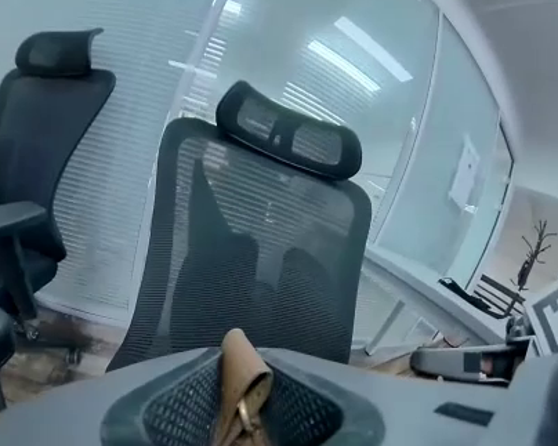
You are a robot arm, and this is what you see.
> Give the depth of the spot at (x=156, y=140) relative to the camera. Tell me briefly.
Somewhere near 0.619 m.
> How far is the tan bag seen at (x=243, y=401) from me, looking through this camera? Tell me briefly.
0.079 m.
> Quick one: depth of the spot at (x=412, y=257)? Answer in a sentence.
It's roughly 1.302 m from the lens.
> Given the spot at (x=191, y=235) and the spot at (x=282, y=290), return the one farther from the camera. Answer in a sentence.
The spot at (x=282, y=290) lies farther out.
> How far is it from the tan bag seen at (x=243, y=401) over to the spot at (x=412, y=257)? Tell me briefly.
Estimated: 1.524 m.
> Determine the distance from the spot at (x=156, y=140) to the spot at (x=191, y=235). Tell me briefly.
Around 0.503 m, point to point.
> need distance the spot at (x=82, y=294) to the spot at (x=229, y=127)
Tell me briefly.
About 0.928 m.
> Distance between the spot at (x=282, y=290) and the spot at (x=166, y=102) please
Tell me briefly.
About 0.694 m, straight-line.
